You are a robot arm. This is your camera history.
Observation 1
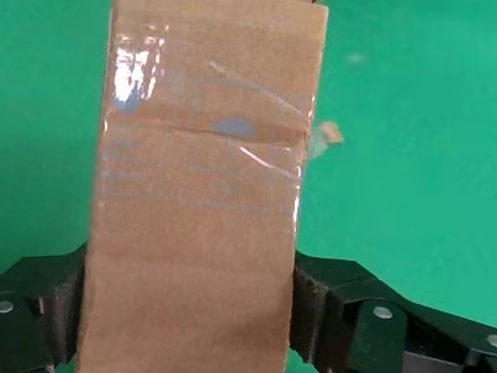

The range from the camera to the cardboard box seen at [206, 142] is 12.9 centimeters.
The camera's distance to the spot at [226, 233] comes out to 13.1 centimeters.
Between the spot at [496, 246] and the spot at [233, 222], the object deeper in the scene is the spot at [496, 246].
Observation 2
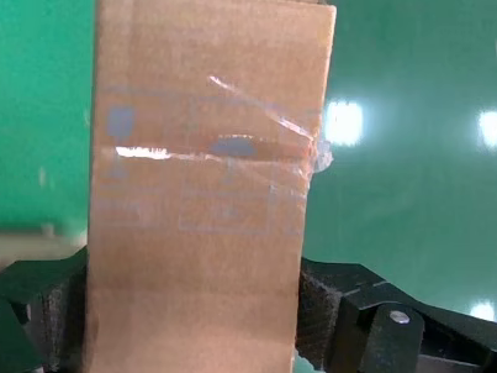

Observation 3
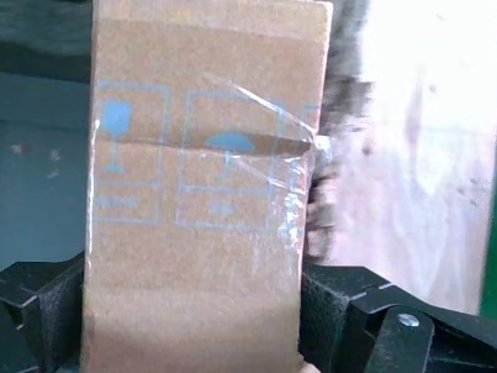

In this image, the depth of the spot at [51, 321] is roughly 11.4 centimeters.
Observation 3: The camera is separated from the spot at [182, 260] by 12.3 centimeters.
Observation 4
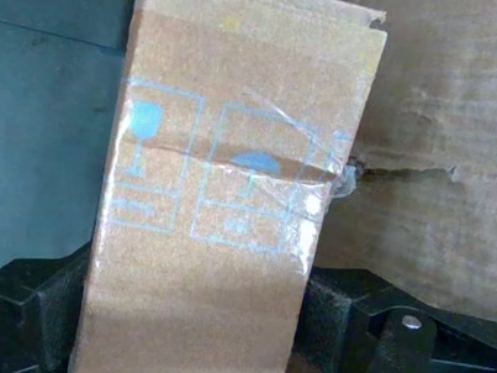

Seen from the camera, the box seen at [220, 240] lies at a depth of 12.5 centimeters.
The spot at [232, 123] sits 12.1 centimeters from the camera.
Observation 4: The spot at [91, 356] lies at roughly 12.2 centimeters from the camera.
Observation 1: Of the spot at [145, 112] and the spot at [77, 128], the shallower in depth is the spot at [145, 112].
